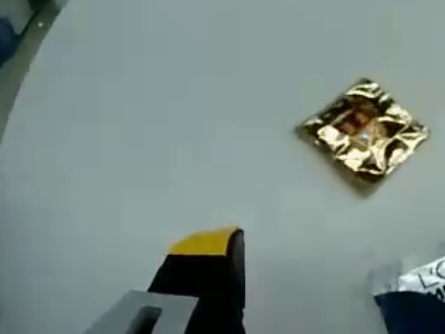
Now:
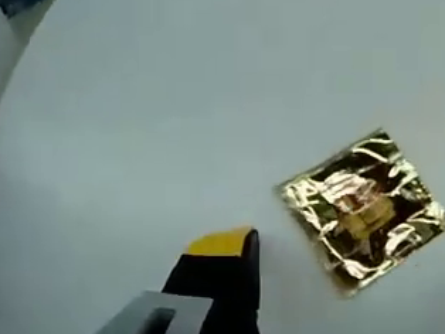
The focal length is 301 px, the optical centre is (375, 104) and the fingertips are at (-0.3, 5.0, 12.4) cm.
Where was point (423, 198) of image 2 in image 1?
[405, 120]
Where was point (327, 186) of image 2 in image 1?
[333, 119]
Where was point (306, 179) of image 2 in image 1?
[316, 118]
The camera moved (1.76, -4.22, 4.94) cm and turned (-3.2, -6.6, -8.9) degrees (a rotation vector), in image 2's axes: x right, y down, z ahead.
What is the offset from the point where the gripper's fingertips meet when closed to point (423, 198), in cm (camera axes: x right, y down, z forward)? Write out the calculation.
Same point in image 1: (405, 120)
Lens distortion: small
Without the rotation = (405, 120) rotated by (3.2, 6.6, 8.9) degrees = (439, 111)
Disparity in y = 111 - 198 = -87 px
Pixels from centre = 111 - 104 = 7 px
Depth = (focal length * move down - pixels from centre * move ahead) / disparity = (301 * (-4.22) - 7 * 4.94) / (-87) = (-1270.22 - 34.58) / (-87) = -1304.8 / (-87) = 15.0 cm
Right of the camera ~ 2.4 cm
Down from the camera ~ 4.9 cm
From the fingertips = (right, down, depth) - fingertips = (2.4, 4.9, 15.0) - (-0.3, 5.0, 12.4) = (2.7, -0.1, 2.6) cm
Between the fingers? no
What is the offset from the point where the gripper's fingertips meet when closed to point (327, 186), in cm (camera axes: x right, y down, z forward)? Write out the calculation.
Same point in image 1: (333, 119)
Lens distortion: small
Without the rotation = (333, 119) rotated by (3.2, 6.6, 8.9) degrees = (367, 98)
Disparity in y = 98 - 186 = -88 px
Pixels from centre = 98 - 104 = -6 px
Depth = (focal length * move down - pixels from centre * move ahead) / disparity = (301 * (-4.22) - (-6) * 4.94) / (-88) = (-1270.22 - (-29.64)) / (-88) = -1240.58 / (-88) = 14.1 cm
Right of the camera ~ -2.3 cm
Down from the camera ~ 4.0 cm
From the fingertips = (right, down, depth) - fingertips = (-2.3, 4.0, 14.1) - (-0.3, 5.0, 12.4) = (-2.0, -1.0, 1.7) cm
Between the fingers? no
